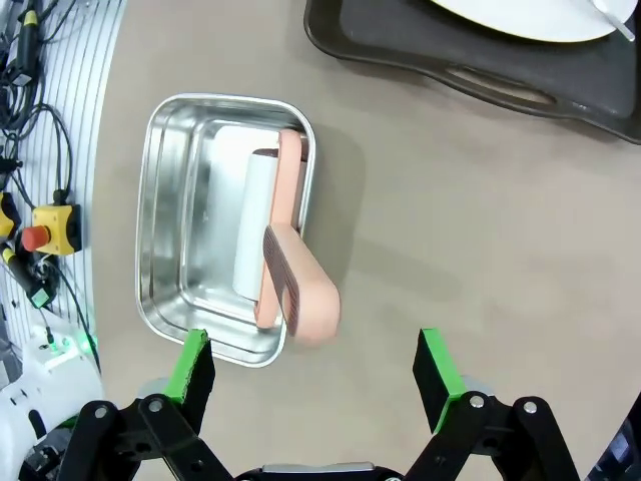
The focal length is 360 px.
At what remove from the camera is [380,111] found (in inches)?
9.78

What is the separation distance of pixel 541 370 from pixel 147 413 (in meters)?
0.297

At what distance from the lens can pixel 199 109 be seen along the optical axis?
0.247m

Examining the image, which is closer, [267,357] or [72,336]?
[267,357]

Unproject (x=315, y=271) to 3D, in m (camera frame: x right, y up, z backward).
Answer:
(-0.002, -0.009, -0.137)

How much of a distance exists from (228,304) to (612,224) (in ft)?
1.073

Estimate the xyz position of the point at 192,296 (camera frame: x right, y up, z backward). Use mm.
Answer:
(-114, -43, -305)

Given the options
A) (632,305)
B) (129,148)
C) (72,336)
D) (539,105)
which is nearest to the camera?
(539,105)

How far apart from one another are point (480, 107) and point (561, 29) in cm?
9.2

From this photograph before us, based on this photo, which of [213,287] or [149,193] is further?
[213,287]

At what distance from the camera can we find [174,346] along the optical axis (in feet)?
1.090

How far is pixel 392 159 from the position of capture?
254 millimetres

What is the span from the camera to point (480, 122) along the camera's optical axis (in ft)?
0.767

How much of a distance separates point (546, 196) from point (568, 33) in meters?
0.126

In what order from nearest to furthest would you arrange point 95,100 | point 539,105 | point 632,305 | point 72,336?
point 539,105 → point 632,305 → point 95,100 → point 72,336

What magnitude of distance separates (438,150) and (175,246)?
223mm

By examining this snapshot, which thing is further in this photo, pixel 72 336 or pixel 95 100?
pixel 72 336

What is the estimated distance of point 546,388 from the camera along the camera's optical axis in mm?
258

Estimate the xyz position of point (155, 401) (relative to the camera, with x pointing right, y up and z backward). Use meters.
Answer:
(-0.047, -0.044, -0.090)

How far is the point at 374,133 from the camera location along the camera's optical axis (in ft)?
0.829

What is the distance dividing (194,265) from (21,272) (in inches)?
19.62

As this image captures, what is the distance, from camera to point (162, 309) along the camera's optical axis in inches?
10.99

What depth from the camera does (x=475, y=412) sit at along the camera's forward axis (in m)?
0.088
